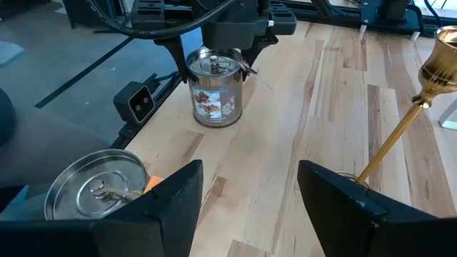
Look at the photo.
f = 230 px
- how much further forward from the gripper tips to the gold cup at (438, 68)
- About 0.038 m.
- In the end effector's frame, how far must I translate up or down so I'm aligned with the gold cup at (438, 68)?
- It's 0.042 m up.
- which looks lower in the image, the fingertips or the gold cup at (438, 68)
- The fingertips are lower in the image.
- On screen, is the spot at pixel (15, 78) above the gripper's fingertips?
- Yes.
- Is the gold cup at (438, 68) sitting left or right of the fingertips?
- From what I can see, right.
